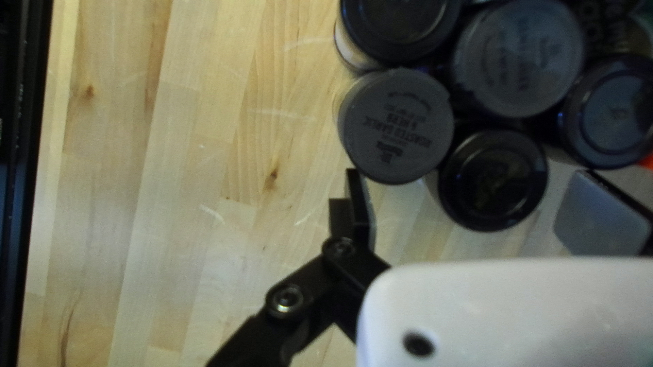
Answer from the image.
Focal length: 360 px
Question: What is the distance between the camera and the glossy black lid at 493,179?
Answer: 143 mm.

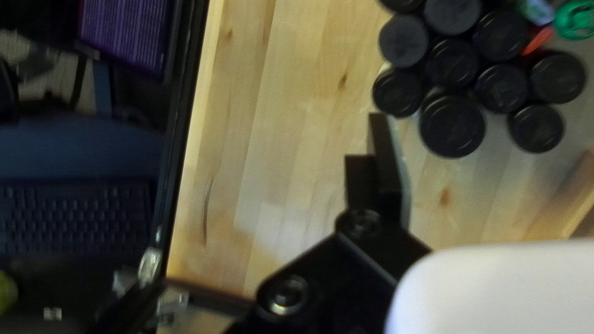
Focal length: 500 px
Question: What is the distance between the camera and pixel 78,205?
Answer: 888 mm.

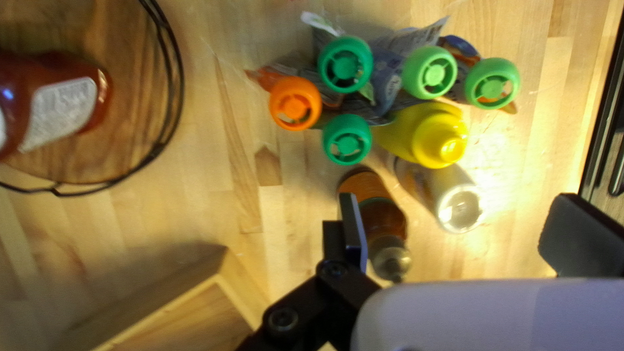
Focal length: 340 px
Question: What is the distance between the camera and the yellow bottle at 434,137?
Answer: 234 mm.

